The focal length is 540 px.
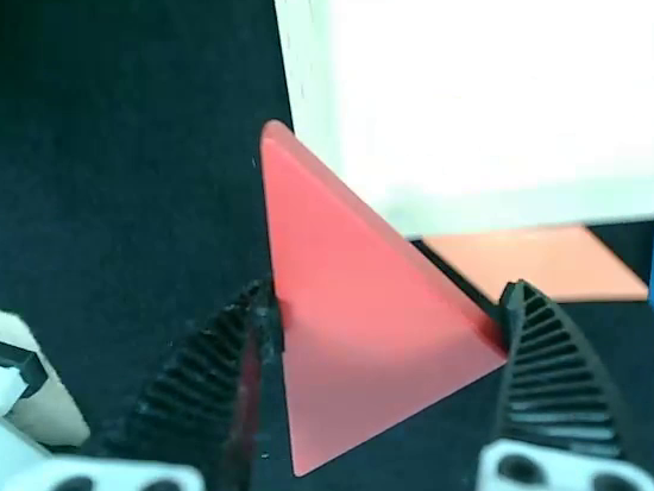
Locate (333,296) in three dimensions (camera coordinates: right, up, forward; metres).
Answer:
(0.001, -0.012, 0.123)

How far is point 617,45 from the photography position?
0.473ft

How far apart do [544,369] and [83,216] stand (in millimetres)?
139

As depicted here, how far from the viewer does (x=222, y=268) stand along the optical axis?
0.591ft

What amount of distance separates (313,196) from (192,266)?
82mm

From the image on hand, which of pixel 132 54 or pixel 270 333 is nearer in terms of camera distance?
pixel 270 333

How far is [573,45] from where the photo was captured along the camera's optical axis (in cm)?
14.4

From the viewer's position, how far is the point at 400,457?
22.4cm

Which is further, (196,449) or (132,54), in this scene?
(132,54)

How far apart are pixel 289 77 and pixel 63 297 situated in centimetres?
10.9

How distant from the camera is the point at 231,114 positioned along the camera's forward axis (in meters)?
0.15

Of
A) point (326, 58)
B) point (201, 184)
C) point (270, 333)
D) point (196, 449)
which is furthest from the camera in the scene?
point (201, 184)

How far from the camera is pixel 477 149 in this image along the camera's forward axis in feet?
0.52

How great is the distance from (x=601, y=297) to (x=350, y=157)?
10.2cm

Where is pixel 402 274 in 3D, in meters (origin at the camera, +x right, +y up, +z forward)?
(0.016, -0.006, 0.115)

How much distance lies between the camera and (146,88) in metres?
0.15

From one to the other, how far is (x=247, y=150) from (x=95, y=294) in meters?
0.07

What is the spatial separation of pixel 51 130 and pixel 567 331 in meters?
0.14

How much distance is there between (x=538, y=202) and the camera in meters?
0.17

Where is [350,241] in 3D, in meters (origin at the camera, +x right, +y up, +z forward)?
(0.005, 0.001, 0.115)

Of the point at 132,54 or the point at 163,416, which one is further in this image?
the point at 132,54

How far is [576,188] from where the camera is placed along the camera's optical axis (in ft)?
0.53

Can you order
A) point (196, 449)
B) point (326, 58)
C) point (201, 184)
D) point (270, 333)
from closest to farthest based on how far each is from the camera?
point (196, 449), point (270, 333), point (326, 58), point (201, 184)
